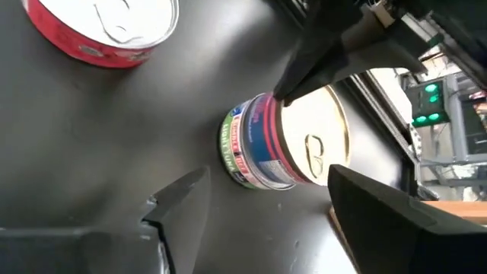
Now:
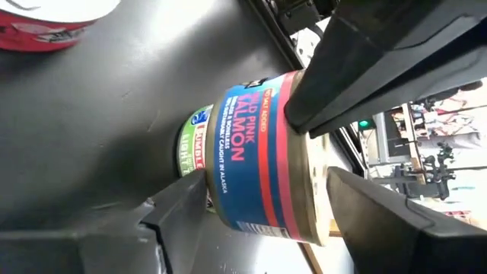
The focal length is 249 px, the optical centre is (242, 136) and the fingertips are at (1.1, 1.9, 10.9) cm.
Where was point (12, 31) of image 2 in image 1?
[114, 56]
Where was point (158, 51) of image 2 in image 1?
[206, 59]
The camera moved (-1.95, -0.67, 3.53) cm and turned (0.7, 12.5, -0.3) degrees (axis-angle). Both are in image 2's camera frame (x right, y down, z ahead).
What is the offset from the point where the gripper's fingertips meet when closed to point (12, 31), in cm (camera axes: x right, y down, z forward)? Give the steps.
Match in image 1: (114, 56)
Lens distortion: small
Corrected for the turn = (114, 56) rotated by (-0.7, -12.5, 0.3) degrees = (37, 46)
Disparity in x = 37 - 12 = 25 px
Pixels from centre = 37 - 242 = -205 px
Depth = (focal length × move right - pixels from centre × move ahead) / disparity = (249 × (-1.95) - (-205) × 3.53) / 25 = (-485.55 - (-723.65)) / 25 = 238.1 / 25 = 9.5 cm
Right of the camera = (x - centre x) × depth / focal length = (12 - 242) × 9.5 / 249 = -8.8 cm
Down from the camera = (y - centre y) × depth / focal length = (31 - 136) × 9.5 / 249 = -4.0 cm
Offset = (right, down, depth) - fingertips = (-8.8, -4.0, 9.5) - (1.1, 1.9, 10.9) = (-9.9, -5.9, -1.4) cm
Would the fingertips close on that exact spot? no
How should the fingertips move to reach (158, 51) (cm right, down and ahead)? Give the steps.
Match in image 1: (206, 59)
Lens distortion: small, but the parallax is too slight for a reliable depth
Estimated depth ≈ 17.5 cm
Right of the camera = (x - centre x) × depth / focal length = (158 - 242) × 17.5 / 249 = -5.9 cm
Down from the camera = (y - centre y) × depth / focal length = (51 - 136) × 17.5 / 249 = -6.0 cm
Offset = (right, down, depth) - fingertips = (-5.9, -6.0, 17.5) - (1.1, 1.9, 10.9) = (-7.0, -7.9, 6.6) cm
Would the fingertips close on that exact spot? no
